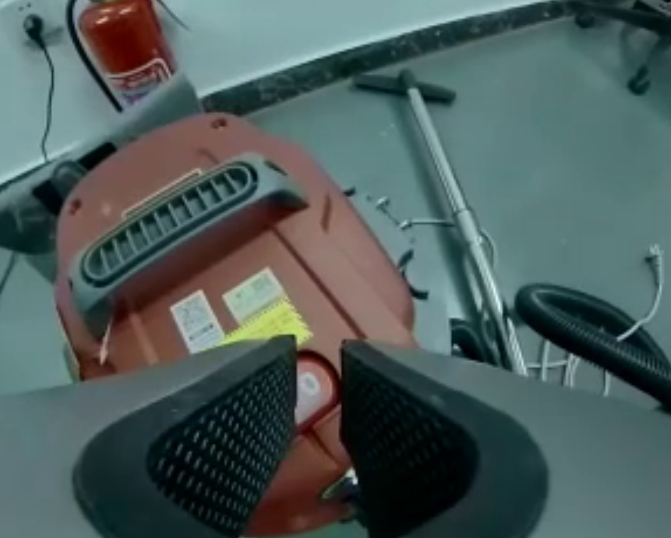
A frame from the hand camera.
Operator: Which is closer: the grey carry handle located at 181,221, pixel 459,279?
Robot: grey carry handle located at 181,221
